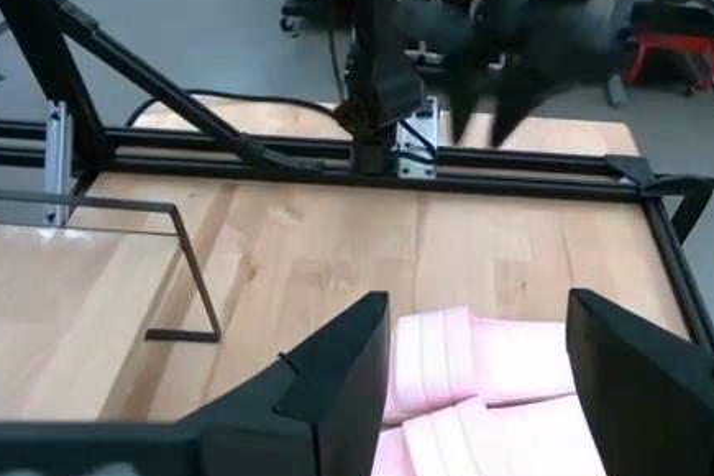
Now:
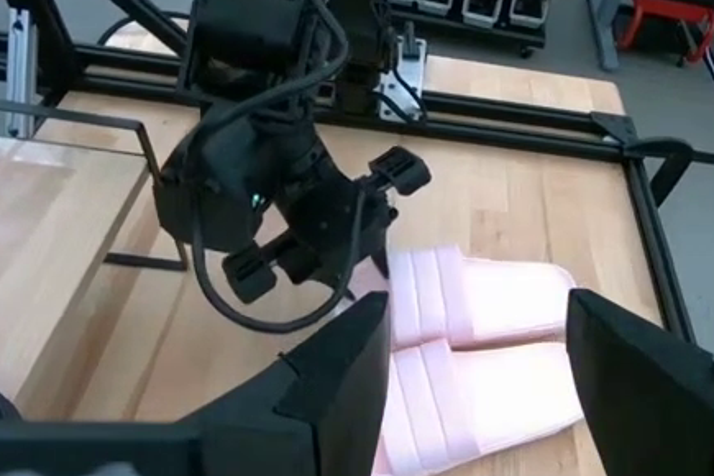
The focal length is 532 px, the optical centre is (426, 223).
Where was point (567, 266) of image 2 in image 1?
hidden
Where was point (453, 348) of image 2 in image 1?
[488, 406]
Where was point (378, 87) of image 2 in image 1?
[394, 147]
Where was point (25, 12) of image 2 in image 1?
[61, 103]
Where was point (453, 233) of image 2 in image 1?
[479, 287]
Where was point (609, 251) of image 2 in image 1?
[636, 294]
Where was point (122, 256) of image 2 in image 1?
[160, 332]
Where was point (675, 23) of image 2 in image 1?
[679, 55]
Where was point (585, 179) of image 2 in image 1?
[605, 223]
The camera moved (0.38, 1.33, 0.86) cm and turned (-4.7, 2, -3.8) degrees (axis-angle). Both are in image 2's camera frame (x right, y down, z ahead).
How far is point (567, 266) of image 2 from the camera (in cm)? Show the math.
In image 1: hidden, so can't triangulate
Depth ≈ 59.5 cm
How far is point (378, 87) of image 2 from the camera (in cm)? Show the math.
In image 1: (394, 147)
Lens distortion: small
Without the rotation = (394, 147) rotated by (4.7, -2, 3.8) degrees = (381, 99)
Shift in y = 99 − 87 = 12 px
Pixels from centre = 99 − 223 = -124 px
Depth = (focal length × move down − pixels from centre × move ahead) / shift = (532 × 1.33 − (-124) × 0.86) / 12 = (707.56 − (-106.64)) / 12 = 814.2 / 12 = 67.9 cm
